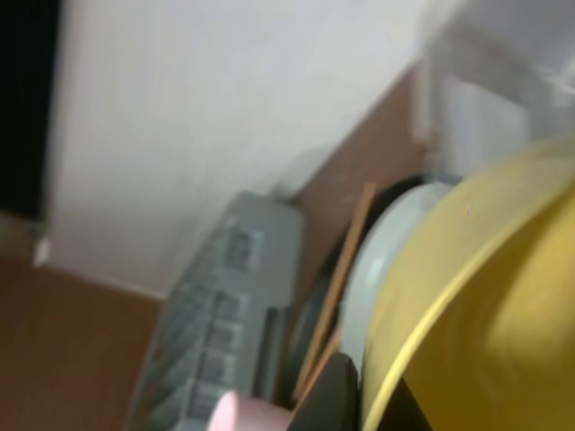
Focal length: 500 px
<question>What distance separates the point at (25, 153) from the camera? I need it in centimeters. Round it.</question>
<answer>92</answer>
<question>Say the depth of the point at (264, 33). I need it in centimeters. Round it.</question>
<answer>59</answer>
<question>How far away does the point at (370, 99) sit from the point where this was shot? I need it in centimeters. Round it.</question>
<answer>64</answer>
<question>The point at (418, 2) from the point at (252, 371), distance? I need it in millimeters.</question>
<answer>462</answer>
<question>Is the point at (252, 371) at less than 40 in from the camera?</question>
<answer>yes</answer>
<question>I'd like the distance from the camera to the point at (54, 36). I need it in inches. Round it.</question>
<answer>27</answer>
